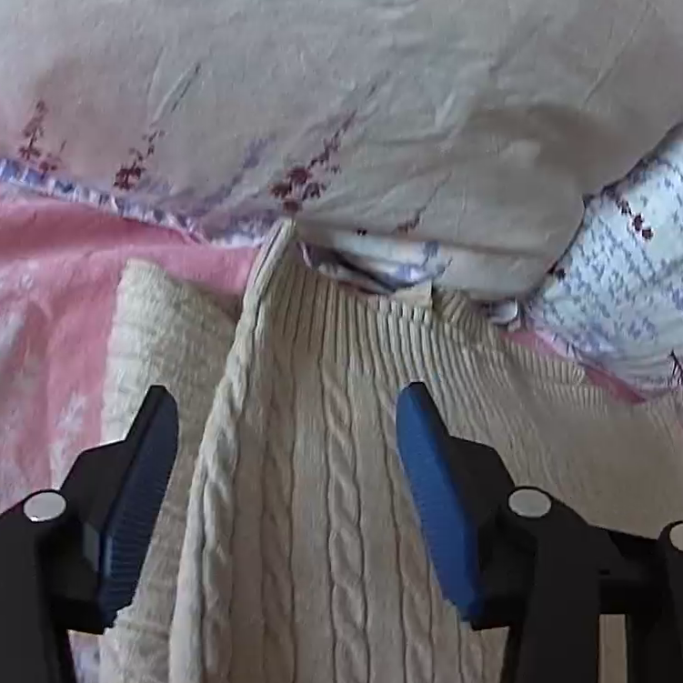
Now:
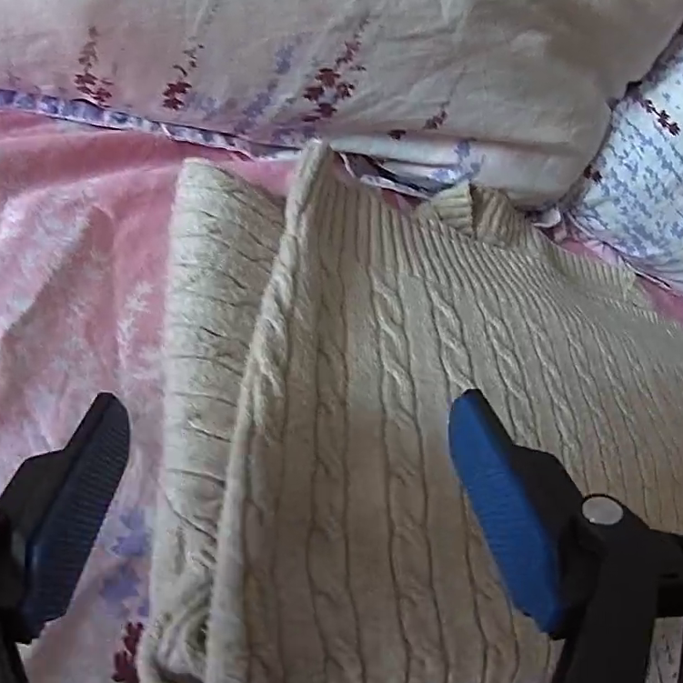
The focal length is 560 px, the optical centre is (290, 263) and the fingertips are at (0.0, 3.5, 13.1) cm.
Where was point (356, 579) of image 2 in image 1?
out of view
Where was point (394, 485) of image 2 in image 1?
[336, 594]
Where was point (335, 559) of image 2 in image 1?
[284, 663]
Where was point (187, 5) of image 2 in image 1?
[151, 89]
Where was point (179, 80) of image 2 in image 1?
[134, 164]
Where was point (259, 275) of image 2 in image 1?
[205, 409]
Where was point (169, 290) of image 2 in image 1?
[106, 415]
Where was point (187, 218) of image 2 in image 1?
[129, 334]
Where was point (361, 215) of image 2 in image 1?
[318, 303]
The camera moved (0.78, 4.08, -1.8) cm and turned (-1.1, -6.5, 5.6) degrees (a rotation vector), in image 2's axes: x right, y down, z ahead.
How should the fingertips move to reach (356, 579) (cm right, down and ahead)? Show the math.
Match in image 1: out of view, so can't triangulate
Depth by eye ≈ 13.8 cm
Right of the camera ≈ 1.8 cm
Down from the camera ≈ 8.9 cm
Offset = (right, down, depth) - fingertips = (1.8, 8.9, 13.8) - (0.0, 3.5, 13.1) = (1.8, 5.4, 0.7) cm
Between the fingers? no
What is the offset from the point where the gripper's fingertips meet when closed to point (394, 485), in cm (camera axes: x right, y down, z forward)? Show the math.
Match in image 1: (336, 594)
Lens distortion: too large to triangulate
Depth by eye ≈ 16.4 cm
Right of the camera ≈ 3.3 cm
Down from the camera ≈ 7.0 cm
Offset = (right, down, depth) - fingertips = (3.3, 7.0, 16.4) - (0.0, 3.5, 13.1) = (3.3, 3.5, 3.3) cm
Between the fingers? no
